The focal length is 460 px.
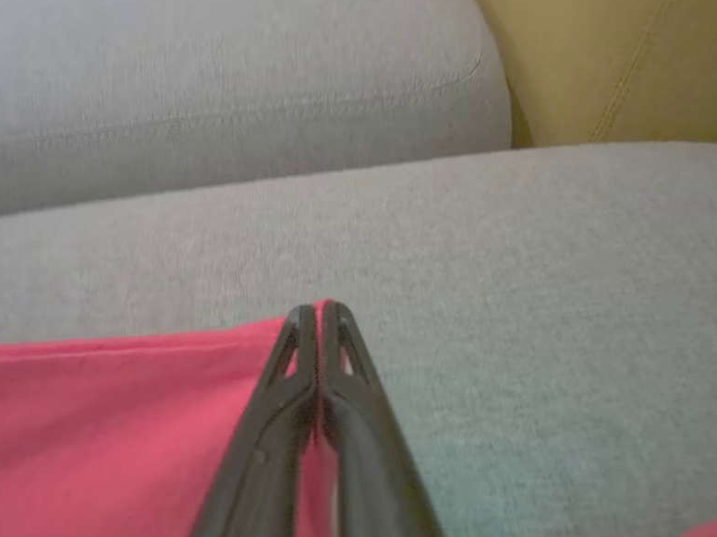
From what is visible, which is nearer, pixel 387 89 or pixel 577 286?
pixel 577 286

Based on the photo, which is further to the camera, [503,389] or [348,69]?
[348,69]

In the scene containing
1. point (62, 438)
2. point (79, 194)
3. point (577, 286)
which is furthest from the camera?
point (79, 194)

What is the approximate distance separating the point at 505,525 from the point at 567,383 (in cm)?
5.4

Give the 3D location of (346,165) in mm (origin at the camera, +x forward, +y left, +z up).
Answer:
(356, 10, 80)

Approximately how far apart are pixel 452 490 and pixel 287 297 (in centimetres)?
9.3

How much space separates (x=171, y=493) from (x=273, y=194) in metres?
0.16

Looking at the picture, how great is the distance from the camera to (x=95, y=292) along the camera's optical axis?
0.627 ft

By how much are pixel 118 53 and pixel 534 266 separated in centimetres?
34.7

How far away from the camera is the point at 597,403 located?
16.0 centimetres

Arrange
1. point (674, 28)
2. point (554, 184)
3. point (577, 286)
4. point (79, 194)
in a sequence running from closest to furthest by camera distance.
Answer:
point (577, 286), point (554, 184), point (674, 28), point (79, 194)

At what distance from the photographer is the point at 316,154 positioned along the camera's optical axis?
350 millimetres

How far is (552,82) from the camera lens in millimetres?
394

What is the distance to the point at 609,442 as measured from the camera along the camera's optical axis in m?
0.15

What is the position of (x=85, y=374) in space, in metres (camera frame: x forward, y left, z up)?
(0.150, 0.096, -0.037)

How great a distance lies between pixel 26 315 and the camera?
183 mm

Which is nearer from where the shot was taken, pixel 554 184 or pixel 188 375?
pixel 188 375

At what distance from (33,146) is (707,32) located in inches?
18.60

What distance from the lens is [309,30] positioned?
1.164 ft

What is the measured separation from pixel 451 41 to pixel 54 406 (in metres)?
0.36

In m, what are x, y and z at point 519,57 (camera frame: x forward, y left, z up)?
(0.428, -0.145, 0.191)

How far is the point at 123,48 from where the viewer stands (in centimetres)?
34.9

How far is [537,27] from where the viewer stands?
0.40 m
